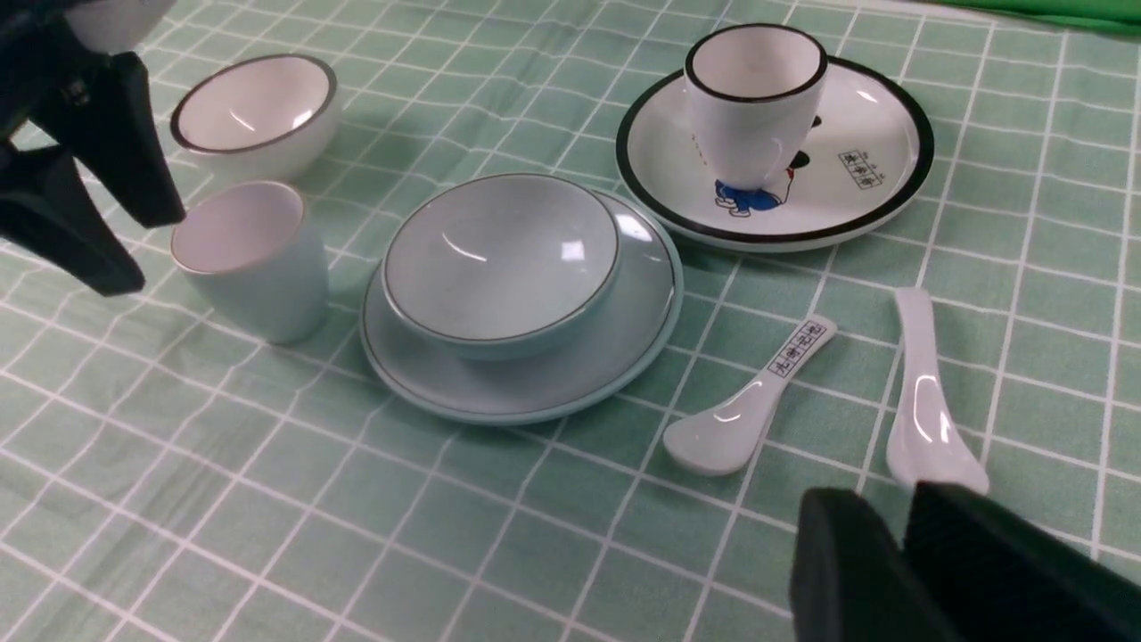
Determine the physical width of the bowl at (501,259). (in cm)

12.8

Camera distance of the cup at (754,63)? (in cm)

47.2

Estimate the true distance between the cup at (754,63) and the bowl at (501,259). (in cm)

18.8

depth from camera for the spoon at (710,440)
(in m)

0.381

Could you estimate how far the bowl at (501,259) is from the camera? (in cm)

44.1

